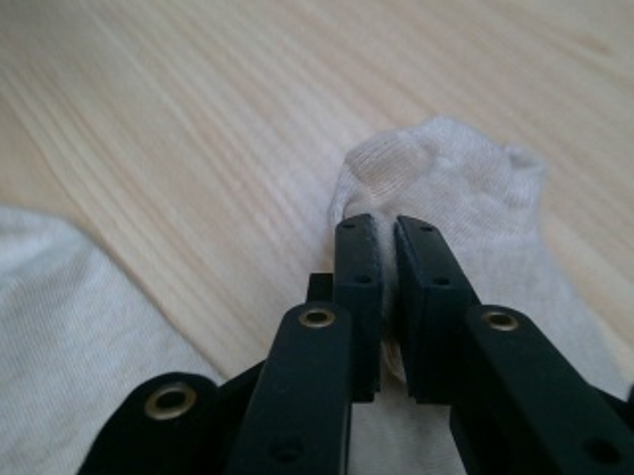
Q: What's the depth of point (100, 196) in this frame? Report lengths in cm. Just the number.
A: 13.2
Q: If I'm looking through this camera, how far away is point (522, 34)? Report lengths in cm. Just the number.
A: 18.0
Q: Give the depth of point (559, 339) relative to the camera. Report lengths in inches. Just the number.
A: 4.2
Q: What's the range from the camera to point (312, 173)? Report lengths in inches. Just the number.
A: 5.5
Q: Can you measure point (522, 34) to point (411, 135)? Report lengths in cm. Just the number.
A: 11.0
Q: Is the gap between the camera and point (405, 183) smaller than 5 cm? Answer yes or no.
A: No.
